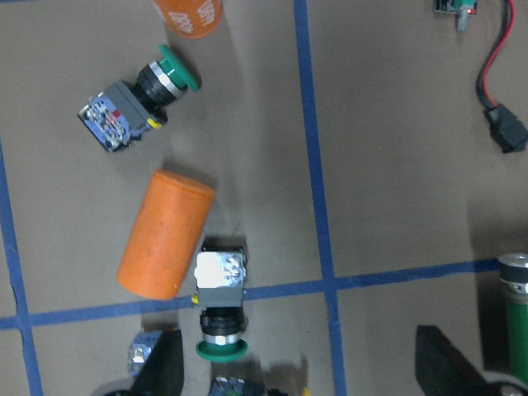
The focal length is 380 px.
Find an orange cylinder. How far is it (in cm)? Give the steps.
Position in the image: (169, 223)
Edges: (134, 225), (195, 248)
Apparent size = √((195 - 134)² + (248 - 225)²) = 65 px
Physical size ≈ 4.5 cm
Distance from the camera = focal length × physical size / apparent size = 380 × 4.5 / 65 = 26.3 cm
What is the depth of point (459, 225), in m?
0.31
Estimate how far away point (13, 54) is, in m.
0.28
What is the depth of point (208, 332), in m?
0.28
